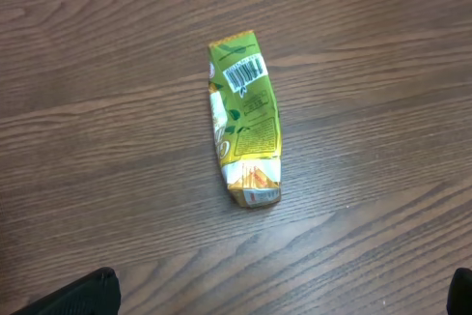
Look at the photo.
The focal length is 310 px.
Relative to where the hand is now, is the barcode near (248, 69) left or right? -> Left
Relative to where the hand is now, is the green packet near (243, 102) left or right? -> Left
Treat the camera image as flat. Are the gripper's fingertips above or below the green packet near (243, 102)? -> Below
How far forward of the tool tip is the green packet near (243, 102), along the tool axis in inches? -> About 6.6 inches
